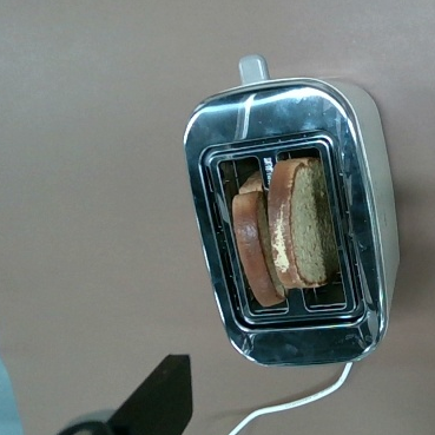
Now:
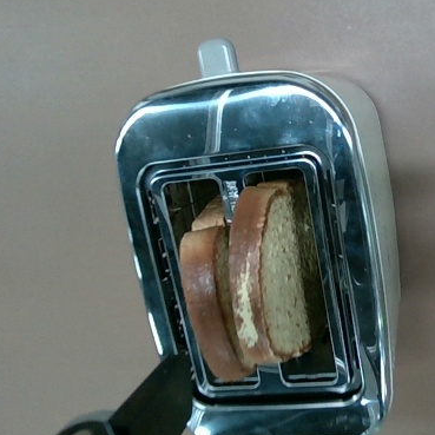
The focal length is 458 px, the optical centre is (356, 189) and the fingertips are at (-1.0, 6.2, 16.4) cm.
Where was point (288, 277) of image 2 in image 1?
[309, 227]
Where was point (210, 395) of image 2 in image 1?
[251, 322]
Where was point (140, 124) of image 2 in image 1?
[202, 118]
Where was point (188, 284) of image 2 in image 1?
[238, 230]
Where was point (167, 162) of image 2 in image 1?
[221, 145]
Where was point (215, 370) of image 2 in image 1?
[257, 296]
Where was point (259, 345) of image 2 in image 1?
[290, 271]
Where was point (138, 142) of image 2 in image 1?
[200, 130]
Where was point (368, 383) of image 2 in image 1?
[369, 308]
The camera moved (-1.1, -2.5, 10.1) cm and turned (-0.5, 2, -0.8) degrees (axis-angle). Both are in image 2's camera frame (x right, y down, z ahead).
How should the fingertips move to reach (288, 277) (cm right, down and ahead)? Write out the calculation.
Same point in image 1: (309, 227)
Lens distortion: small
Without the rotation = (309, 227) rotated by (0.5, -2, 0.8) degrees = (292, 222)
Shift in y = 222 - 277 = -55 px
Pixels from centre = 222 - 189 = 33 px
Depth = (focal length × move down - pixels from centre × move ahead) / shift = (458 × (-2.5) - 33 × 10.1) / (-55) = (-1145 - 333.3) / (-55) = -1478.3 / (-55) = 26.9 cm
Right of the camera = (x - centre x) × depth / focal length = (288 - 356) × 26.9 / 458 = -4.0 cm
Down from the camera = (y - centre y) × depth / focal length = (277 - 189) × 26.9 / 458 = 5.2 cm
From the fingertips = (right, down, depth) - fingertips = (-4.0, 5.2, 26.9) - (-1.0, 6.2, 16.4) = (-3.0, -1.0, 10.5) cm
Would closing now pinch that exact spot? no
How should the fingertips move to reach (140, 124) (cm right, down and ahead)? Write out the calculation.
Same point in image 1: (202, 118)
Lens distortion: small
Without the rotation = (202, 118) rotated by (0.5, -2, 0.8) degrees = (185, 111)
Shift in x = 185 - 140 = 45 px
Pixels from centre = 185 - 356 = -171 px
Depth = (focal length × move right - pixels from centre × move ahead) / shift = (458 × (-1.1) - (-171) × 10.1) / 45 = (-503.8 - (-1727.1)) / 45 = 1223.3 / 45 = 27.2 cm
Right of the camera = (x - centre x) × depth / focal length = (140 - 356) × 27.2 / 458 = -12.8 cm
Down from the camera = (y - centre y) × depth / focal length = (124 - 189) × 27.2 / 458 = -3.9 cm
From the fingertips = (right, down, depth) - fingertips = (-12.8, -3.9, 27.2) - (-1.0, 6.2, 16.4) = (-11.8, -10.1, 10.8) cm
Would closing now pinch that exact spot? no
